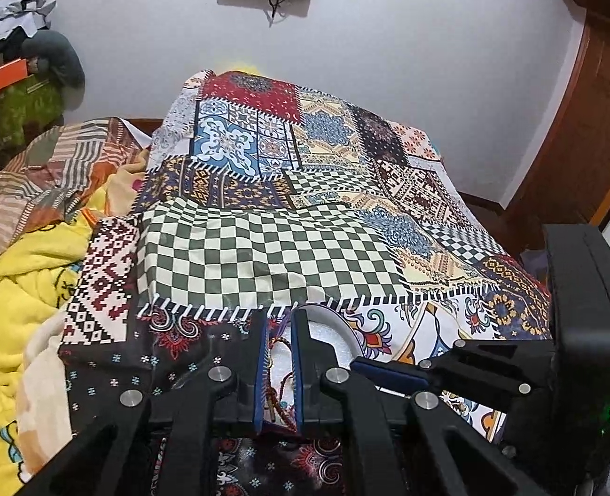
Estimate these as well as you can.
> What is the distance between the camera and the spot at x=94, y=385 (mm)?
Roughly 155mm
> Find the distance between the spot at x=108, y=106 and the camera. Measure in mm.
Roughly 1132mm
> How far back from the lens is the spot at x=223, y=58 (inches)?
Roughly 44.1in
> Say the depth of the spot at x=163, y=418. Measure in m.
Roughly 0.059m
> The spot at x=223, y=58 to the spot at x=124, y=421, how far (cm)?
Roughly 146.4cm
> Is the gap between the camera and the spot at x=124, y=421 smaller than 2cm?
No
